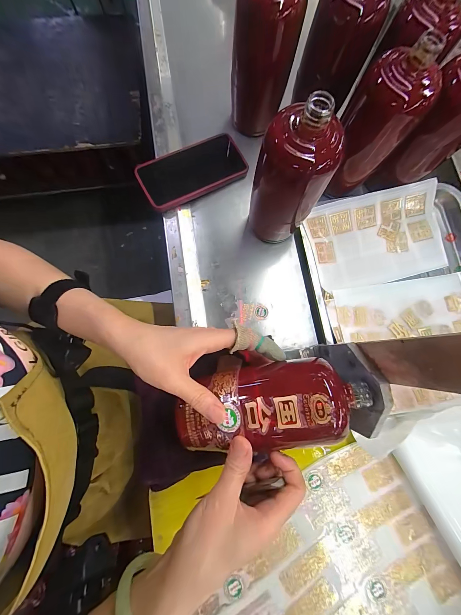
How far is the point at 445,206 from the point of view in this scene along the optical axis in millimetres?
396

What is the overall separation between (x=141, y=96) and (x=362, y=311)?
3.434 ft

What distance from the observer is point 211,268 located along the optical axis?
38.0 centimetres

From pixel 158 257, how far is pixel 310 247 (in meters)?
0.873

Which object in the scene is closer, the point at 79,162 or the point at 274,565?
the point at 274,565

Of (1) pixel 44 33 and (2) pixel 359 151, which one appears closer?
(2) pixel 359 151

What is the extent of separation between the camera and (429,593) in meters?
0.295

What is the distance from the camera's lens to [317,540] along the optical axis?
306 mm

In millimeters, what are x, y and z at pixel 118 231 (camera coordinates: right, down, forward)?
(-511, -348, 1131)

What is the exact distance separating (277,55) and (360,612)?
704 mm

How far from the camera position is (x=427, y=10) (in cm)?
28.5

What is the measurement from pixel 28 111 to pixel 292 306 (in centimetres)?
116.9

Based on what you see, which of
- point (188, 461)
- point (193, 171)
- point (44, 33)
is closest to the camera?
point (188, 461)

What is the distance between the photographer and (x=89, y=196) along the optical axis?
1.088m

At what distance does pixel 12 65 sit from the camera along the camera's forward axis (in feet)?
2.917

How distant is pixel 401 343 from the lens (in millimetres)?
208

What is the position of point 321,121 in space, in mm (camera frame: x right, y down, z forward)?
(80, -164, 218)

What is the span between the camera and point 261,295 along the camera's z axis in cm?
37.2

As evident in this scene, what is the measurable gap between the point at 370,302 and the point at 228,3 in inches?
30.03

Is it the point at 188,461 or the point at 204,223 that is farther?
the point at 204,223

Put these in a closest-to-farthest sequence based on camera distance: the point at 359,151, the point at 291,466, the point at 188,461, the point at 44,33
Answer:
the point at 291,466
the point at 188,461
the point at 359,151
the point at 44,33

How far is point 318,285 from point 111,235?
3.445ft

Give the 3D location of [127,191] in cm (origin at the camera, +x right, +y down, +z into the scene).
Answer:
(-45.1, -50.8, 107.8)
